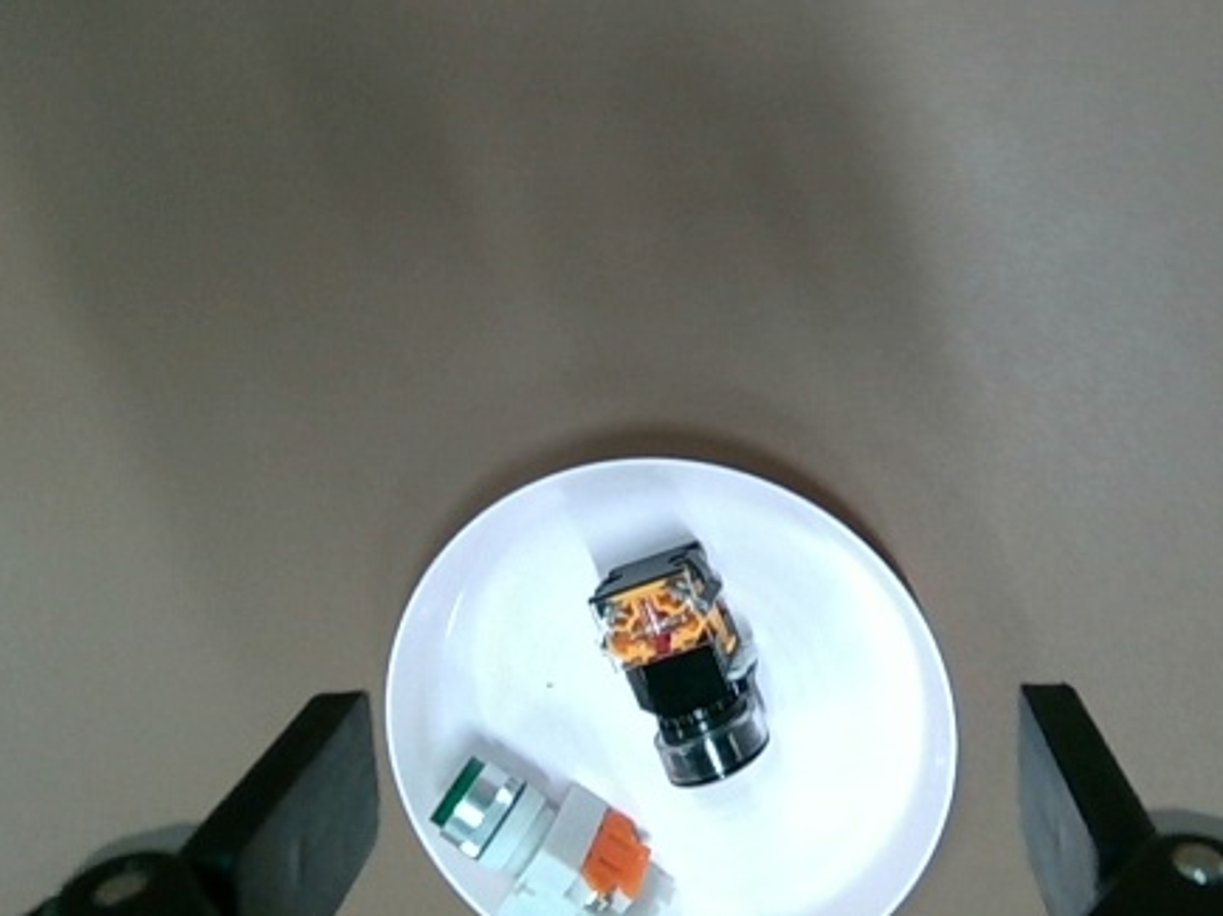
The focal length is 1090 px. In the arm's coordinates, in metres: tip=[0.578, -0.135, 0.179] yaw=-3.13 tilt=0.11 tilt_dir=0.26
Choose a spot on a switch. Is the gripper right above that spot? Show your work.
Switch: at (550, 869)
Going straight down, the gripper lands at: (788, 415)
Gap right in the picture ≈ -0.074 m
Gap up in the picture ≈ -0.139 m
Picture right, in the arm's axes = (cos(yaw), sin(yaw)) = (cos(-3.13), sin(-3.13)) = (-1.000, -0.012)
Picture up, in the arm's axes = (-sin(yaw), cos(yaw)) = (0.012, -1.000)
Move = gap right × picture right + gap up × picture up = -0.074 × (-1.000, -0.012) + (-0.139) × (0.012, -1.000) = (0.072, 0.140) m
Target = tip + move = (0.578, -0.135) + (0.072, 0.140) = (0.650, 0.005) m
Distance to move = √(0.072² + 0.140²) = 0.157 m
Lined up (within 0.02 m)? 0.157 ≥ 0.02, so no
